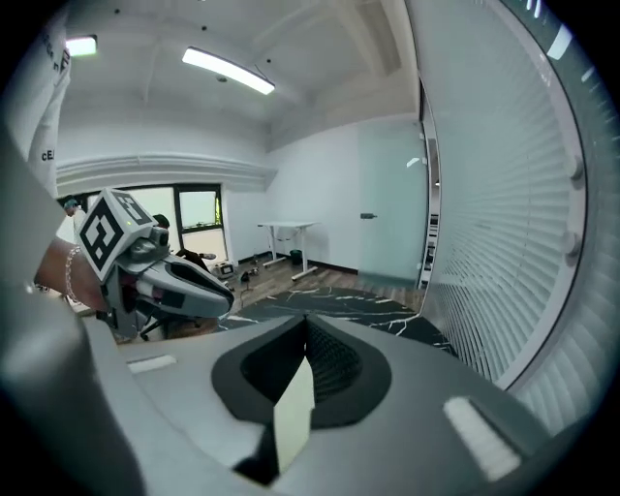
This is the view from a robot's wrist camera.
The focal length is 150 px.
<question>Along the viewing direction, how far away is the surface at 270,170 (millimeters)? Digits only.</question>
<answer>2715</answer>
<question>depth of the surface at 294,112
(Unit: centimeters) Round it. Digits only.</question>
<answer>233</answer>
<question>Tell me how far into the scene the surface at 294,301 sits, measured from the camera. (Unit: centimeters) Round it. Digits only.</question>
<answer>59</answer>
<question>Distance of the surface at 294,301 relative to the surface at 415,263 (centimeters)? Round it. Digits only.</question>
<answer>182</answer>
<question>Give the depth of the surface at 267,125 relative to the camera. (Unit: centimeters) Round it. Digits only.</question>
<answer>275</answer>
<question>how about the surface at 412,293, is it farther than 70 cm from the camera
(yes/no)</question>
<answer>yes</answer>
